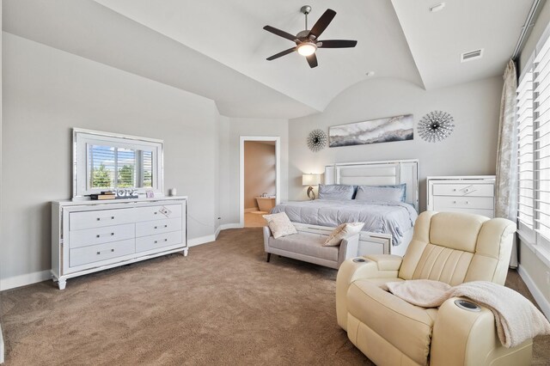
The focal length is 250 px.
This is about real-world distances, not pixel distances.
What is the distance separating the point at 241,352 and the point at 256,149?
8389 mm

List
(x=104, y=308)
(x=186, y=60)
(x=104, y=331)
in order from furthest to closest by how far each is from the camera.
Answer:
(x=186, y=60), (x=104, y=308), (x=104, y=331)

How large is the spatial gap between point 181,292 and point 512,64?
16.7 ft

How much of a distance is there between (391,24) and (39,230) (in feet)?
17.0

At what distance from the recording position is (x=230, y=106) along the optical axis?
5441mm

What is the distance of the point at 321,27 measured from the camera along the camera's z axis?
2748mm

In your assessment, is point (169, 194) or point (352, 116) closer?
point (169, 194)

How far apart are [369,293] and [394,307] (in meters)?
0.18

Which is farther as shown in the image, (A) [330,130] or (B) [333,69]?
(A) [330,130]

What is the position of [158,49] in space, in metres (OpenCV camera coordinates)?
(-1.47, -1.69, 3.17)

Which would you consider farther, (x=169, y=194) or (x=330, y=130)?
(x=330, y=130)

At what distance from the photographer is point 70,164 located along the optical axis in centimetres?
325

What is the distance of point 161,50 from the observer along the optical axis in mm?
3193

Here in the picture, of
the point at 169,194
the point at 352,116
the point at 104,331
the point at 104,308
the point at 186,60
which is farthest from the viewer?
the point at 352,116

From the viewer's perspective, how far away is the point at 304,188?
6418 millimetres

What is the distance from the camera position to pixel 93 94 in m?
3.46

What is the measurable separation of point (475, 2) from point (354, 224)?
2.55 meters

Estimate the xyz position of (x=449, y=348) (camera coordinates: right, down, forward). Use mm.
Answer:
(813, 773, 1174)

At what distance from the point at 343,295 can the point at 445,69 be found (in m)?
3.84

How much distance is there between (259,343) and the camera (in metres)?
1.87

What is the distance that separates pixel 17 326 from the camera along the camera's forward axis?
2068mm

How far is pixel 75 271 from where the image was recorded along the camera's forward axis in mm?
2867

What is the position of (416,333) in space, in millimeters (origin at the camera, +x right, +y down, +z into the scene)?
(729, 778, 1296)
